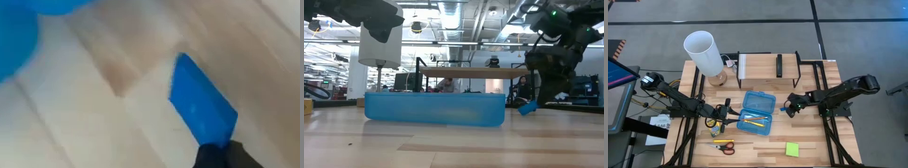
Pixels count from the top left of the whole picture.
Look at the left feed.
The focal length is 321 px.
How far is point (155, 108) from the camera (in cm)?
14.9
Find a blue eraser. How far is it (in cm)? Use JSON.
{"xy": [210, 127], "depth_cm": 12.1}
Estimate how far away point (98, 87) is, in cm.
16.1
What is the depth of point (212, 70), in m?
0.139
